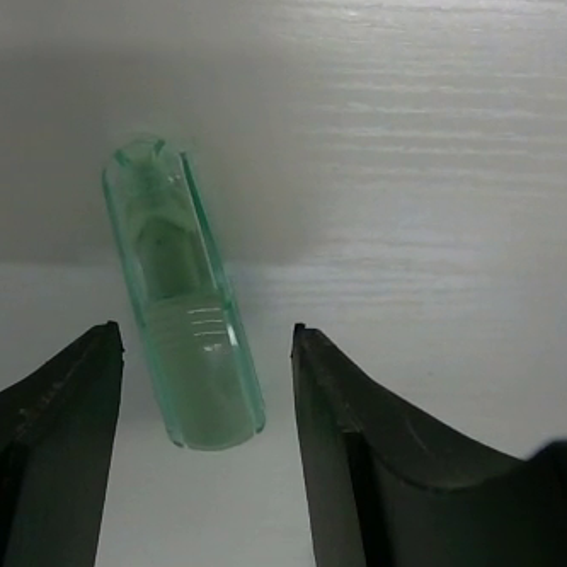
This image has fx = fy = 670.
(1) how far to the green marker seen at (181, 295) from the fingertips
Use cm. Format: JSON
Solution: {"estimate_cm": 1.5}
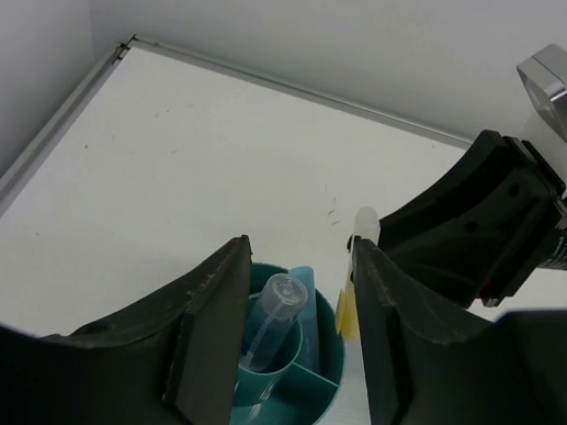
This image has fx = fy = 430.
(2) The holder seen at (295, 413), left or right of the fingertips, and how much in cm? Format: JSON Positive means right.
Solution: {"right_cm": -1.5}
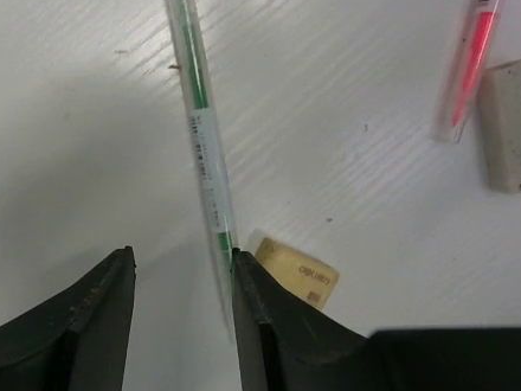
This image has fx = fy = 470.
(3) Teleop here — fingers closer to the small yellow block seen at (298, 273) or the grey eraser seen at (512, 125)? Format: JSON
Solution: {"estimate": "small yellow block"}
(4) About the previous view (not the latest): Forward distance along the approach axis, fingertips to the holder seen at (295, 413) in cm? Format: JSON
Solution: {"estimate_cm": 1.4}
